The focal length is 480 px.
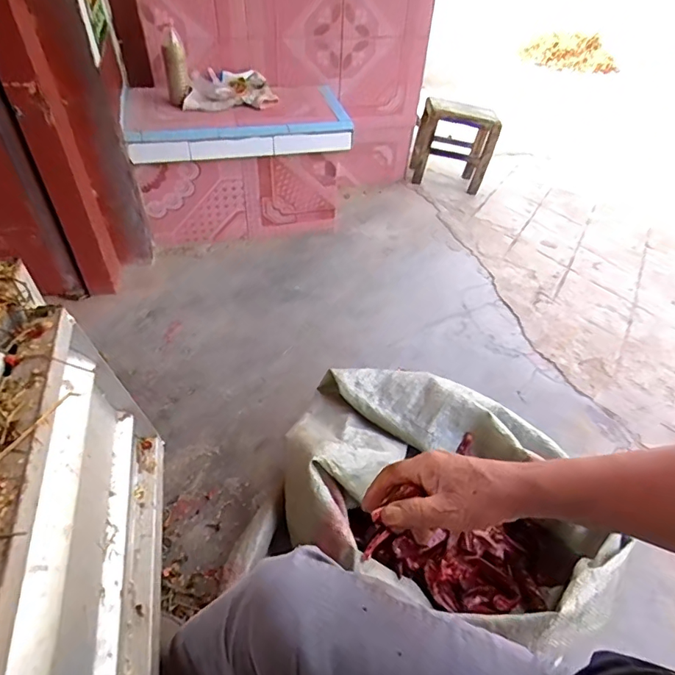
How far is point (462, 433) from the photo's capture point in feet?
2.976

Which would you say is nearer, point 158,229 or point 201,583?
point 201,583

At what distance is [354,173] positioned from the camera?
185.0cm

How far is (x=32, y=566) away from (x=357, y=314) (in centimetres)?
113.4

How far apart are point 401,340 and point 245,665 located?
1056 mm

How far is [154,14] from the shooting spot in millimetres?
1317

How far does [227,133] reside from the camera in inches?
50.94

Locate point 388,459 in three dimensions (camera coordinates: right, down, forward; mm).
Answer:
(91, 217, 847)

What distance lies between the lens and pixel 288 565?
0.442 meters

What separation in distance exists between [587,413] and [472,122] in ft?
3.495

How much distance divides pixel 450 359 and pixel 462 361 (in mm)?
36

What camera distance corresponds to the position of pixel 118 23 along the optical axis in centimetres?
132.2

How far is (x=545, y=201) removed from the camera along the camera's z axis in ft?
6.606

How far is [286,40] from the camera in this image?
1427mm

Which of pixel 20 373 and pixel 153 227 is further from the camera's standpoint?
pixel 153 227

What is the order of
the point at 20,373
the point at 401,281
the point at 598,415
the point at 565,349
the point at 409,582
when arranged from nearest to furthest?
the point at 20,373 → the point at 409,582 → the point at 598,415 → the point at 565,349 → the point at 401,281

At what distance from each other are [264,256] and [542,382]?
3.105 feet

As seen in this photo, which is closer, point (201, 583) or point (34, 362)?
point (34, 362)

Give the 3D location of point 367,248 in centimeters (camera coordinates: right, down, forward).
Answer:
(10.0, -30.1, 160.4)

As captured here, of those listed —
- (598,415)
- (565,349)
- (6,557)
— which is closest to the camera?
(6,557)

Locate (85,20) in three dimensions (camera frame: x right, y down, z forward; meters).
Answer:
(-0.543, -0.682, 1.026)

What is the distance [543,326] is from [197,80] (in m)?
1.284

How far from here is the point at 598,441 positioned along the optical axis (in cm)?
119.9
